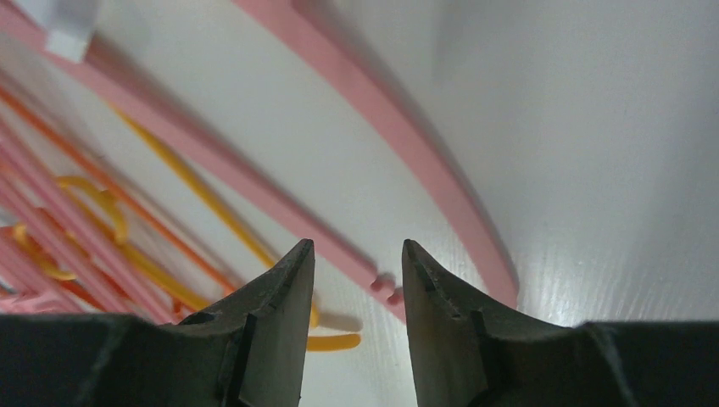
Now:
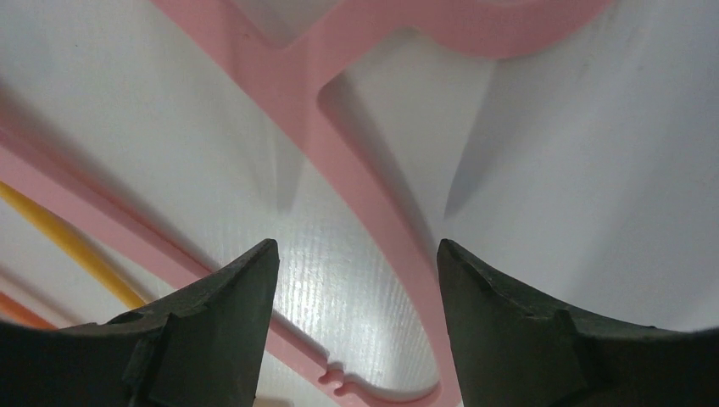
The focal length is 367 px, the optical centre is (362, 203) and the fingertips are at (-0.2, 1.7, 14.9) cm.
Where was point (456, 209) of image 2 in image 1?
[443, 79]
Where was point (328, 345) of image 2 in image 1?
[376, 255]
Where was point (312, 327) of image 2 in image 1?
[363, 239]
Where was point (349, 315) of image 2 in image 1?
[393, 227]
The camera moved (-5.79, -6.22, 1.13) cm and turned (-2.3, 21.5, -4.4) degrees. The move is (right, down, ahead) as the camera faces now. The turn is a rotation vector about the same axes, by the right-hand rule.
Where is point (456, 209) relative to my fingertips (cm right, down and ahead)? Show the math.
Same point in image 1: (443, 79)
Lens distortion: small
With the camera's turn undone = (443, 79) rotated by (2.3, -21.5, 4.4) degrees = (314, 66)
Disparity in y = 66 - 209 = -143 px
Pixels from centre = 66 - 203 = -137 px
Depth = (focal length × move down - pixels from centre × move ahead) / disparity = (367 × (-6.22) - (-137) × 1.13) / (-143) = (-2282.74 - (-154.81)) / (-143) = -2127.93 / (-143) = 14.9 cm
Right of the camera = (x - centre x) × depth / focal length = (456 - 362) × 14.9 / 367 = 3.8 cm
Down from the camera = (y - centre y) × depth / focal length = (209 - 203) × 14.9 / 367 = 0.2 cm
Offset = (right, down, depth) - fingertips = (3.8, 0.2, 14.9) - (-0.2, 1.7, 14.9) = (4.0, -1.5, 0.0) cm
Between the fingers? maybe
